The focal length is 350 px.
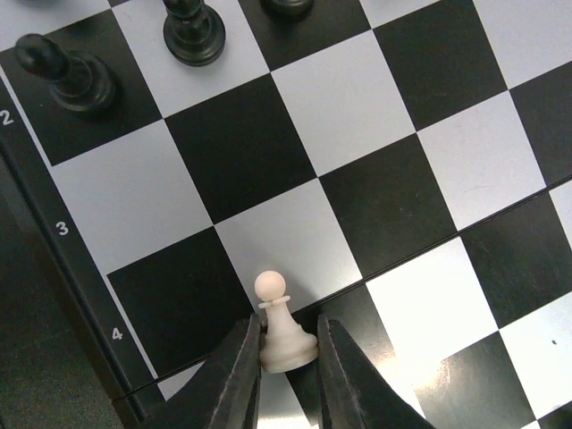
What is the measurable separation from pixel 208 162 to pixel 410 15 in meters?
0.071

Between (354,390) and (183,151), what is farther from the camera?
(183,151)

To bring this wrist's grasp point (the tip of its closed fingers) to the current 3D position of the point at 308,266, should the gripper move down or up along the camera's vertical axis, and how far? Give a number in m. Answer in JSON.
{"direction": "up", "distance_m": 0.019}

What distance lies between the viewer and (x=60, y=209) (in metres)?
0.092

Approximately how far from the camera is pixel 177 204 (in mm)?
94

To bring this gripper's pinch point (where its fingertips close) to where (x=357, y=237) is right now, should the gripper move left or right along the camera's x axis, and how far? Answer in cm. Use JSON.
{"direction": "right", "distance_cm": 1.9}

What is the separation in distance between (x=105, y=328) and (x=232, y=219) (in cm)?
4.5

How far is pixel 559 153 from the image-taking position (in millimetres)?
105

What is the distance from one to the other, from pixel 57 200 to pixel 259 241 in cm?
5.4

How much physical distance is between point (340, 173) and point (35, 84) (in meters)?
0.084

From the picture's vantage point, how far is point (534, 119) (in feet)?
0.341

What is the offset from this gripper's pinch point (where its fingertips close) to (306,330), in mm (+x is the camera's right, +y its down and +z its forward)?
(5, -1, 3)

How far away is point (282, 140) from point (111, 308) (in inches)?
2.56

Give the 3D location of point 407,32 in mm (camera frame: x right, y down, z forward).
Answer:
(34, -52, 99)

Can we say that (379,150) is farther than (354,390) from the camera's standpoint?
Yes

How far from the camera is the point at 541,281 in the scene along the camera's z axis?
10.6 centimetres

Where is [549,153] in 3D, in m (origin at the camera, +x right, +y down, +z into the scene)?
(0.079, -0.019, 0.105)

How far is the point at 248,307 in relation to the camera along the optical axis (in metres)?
0.097

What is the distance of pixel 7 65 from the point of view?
89 mm

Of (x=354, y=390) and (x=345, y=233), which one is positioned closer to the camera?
(x=354, y=390)

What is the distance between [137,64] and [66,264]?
0.056 meters

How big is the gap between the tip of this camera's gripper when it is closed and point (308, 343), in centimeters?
0.9

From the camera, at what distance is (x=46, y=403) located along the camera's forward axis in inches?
4.22

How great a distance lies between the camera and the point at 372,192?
9.9 cm

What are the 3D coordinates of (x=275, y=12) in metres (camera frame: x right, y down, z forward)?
(-0.003, -0.056, 0.095)
